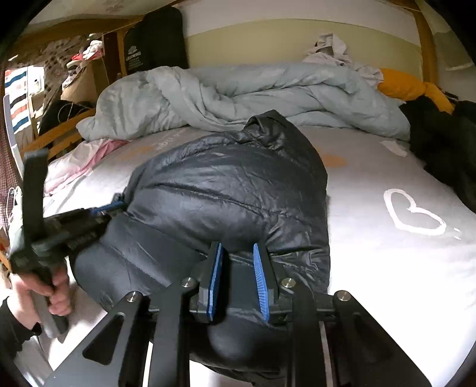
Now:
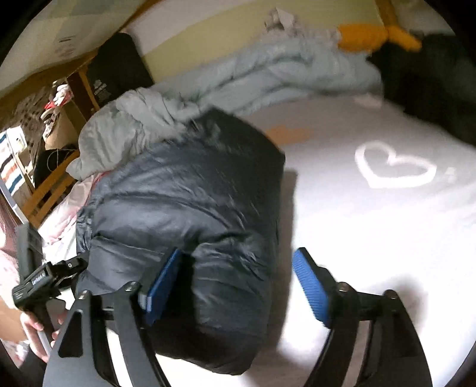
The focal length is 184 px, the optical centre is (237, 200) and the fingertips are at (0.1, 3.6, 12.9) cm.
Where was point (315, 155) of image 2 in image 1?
[348, 185]
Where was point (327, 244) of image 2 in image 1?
[356, 269]
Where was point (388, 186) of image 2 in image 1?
[410, 230]
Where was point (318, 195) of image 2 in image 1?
[350, 223]
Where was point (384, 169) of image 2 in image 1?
[406, 214]
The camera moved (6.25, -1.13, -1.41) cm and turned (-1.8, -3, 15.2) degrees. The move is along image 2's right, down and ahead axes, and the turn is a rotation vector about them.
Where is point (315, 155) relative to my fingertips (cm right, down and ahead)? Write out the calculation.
In image 1: (348, 185)
Lens distortion: too large to triangulate
Estimated depth ≈ 28.2 cm
Right of the camera ≈ 13.1 cm
Down from the camera ≈ -7.6 cm
From the fingertips = (right, down, depth) - fingertips = (13.1, -7.6, 28.2) - (0.1, 3.6, 12.9) = (13.0, -11.2, 15.3) cm
Between the fingers? no
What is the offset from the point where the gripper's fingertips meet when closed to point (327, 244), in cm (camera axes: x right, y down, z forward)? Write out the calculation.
In image 1: (356, 269)
Lens distortion: too large to triangulate
Estimated depth ≈ 16.7 cm
Right of the camera ≈ 9.1 cm
Down from the camera ≈ 4.4 cm
From the fingertips = (right, down, depth) - fingertips = (9.1, 4.4, 16.7) - (0.1, 3.6, 12.9) = (9.0, 0.8, 3.8) cm
Between the fingers? no
